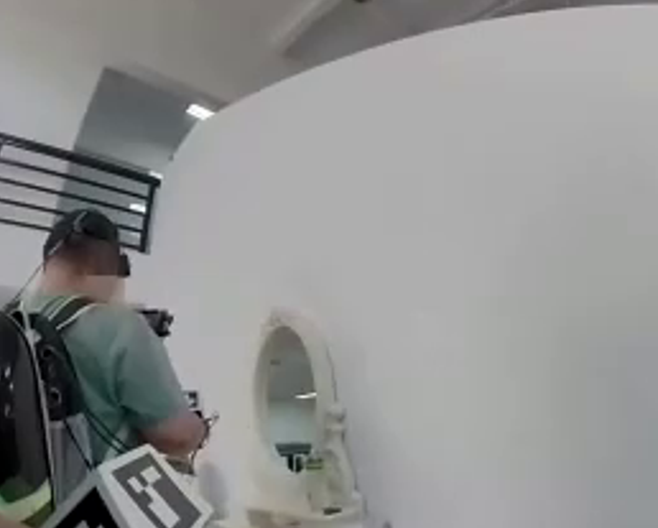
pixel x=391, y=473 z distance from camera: 1030mm
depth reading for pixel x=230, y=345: 1991mm
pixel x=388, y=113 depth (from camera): 1456mm
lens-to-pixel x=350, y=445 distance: 1190mm
